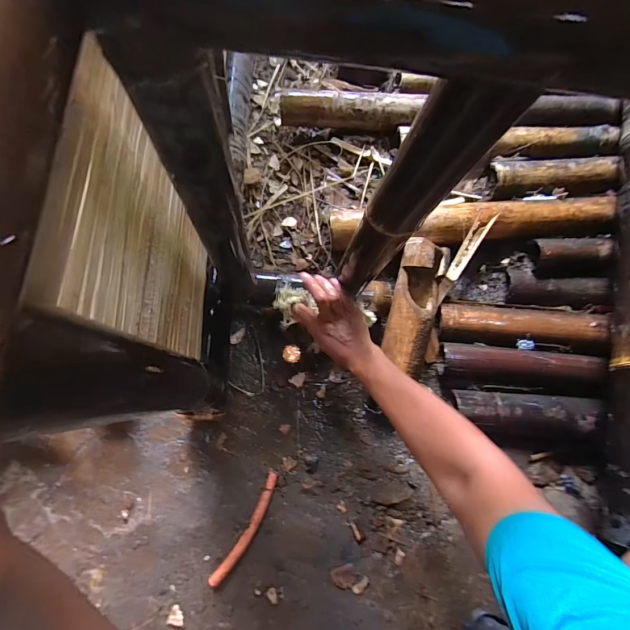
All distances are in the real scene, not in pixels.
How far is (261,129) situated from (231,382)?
56.8cm

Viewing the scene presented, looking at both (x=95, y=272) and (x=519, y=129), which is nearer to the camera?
(x=95, y=272)

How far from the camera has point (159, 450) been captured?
0.62 meters

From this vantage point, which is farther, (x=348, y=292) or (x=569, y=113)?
(x=569, y=113)

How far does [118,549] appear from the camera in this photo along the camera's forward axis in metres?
0.58

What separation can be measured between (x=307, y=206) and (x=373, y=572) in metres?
0.69

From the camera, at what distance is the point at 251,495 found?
24.37 inches

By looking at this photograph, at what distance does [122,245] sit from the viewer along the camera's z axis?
29.2cm

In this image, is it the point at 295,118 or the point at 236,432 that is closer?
the point at 236,432

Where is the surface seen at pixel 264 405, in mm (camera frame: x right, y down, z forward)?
(-92, 168, 660)

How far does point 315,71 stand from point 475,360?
2.533ft

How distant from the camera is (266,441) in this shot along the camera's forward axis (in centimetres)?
64.5

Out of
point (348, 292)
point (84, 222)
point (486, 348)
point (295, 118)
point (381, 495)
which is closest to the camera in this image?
point (84, 222)

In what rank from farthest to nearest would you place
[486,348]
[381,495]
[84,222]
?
1. [486,348]
2. [381,495]
3. [84,222]

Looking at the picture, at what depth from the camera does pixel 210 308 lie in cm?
61.4

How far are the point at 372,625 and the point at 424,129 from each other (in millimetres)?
703

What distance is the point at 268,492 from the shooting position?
0.60 meters

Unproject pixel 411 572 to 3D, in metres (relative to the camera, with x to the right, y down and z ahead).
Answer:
(0.161, 0.427, 0.576)

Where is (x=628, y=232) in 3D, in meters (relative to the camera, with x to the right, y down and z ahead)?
(0.553, -0.145, 0.610)

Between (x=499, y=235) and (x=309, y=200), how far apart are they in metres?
0.39

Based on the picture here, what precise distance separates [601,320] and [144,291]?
753 mm

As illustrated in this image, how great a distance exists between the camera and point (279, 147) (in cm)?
80.2

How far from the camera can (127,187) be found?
29.6 centimetres
